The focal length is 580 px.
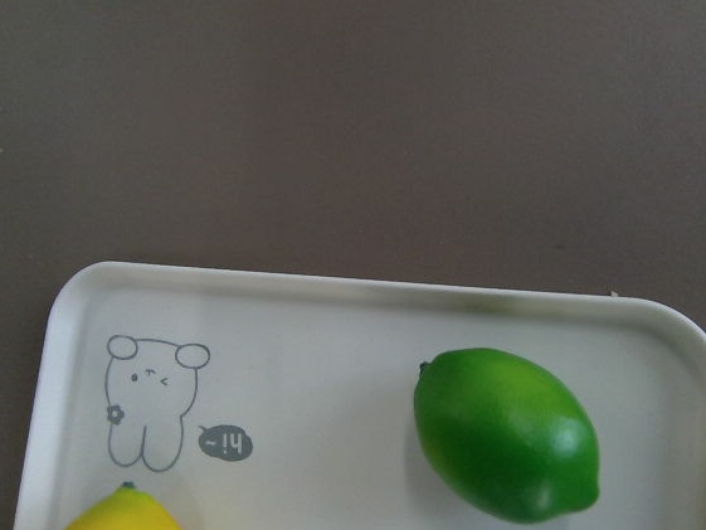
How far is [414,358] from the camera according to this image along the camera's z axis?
25.2cm

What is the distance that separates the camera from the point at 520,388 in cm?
19.7

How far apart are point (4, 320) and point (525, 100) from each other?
0.298 meters

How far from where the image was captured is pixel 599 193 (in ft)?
0.791

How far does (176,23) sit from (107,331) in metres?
0.171

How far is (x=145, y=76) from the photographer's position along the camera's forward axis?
1.065 feet

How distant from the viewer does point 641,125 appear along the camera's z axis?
0.240m

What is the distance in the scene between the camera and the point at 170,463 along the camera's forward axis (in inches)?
11.04

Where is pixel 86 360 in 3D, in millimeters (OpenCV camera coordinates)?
(-138, 50, 304)

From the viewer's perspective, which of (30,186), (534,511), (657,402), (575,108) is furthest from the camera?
(30,186)

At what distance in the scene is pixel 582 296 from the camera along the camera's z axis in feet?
0.749

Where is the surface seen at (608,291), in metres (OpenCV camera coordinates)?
(0.104, 0.011, 0.234)

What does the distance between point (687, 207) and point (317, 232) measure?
0.158m

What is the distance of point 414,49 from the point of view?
27.7 centimetres

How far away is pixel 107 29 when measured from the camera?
33.8cm

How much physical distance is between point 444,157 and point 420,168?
1.2cm

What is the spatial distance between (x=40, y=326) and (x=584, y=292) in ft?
0.911

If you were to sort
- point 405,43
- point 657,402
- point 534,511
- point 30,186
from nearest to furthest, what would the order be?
point 534,511 < point 657,402 < point 405,43 < point 30,186

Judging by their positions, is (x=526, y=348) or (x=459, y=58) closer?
(x=526, y=348)

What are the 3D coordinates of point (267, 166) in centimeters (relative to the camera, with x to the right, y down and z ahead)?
(-4.3, -4.9, 29.2)

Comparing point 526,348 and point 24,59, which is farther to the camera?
point 24,59

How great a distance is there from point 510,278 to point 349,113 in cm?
11.1
